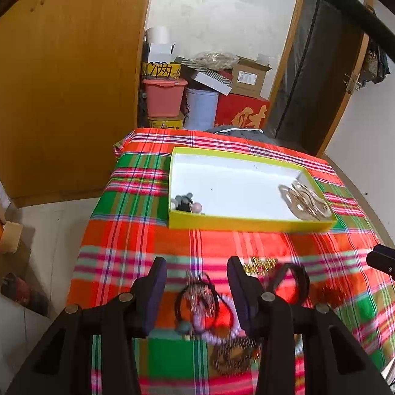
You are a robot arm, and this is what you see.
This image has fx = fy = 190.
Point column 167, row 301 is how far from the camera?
~0.168 m
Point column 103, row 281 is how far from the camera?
~0.168 m
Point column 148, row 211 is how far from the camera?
~0.248 m
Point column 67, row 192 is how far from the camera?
~0.786 m
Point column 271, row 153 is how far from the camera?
~0.437 m
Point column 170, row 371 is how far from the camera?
~0.115 m
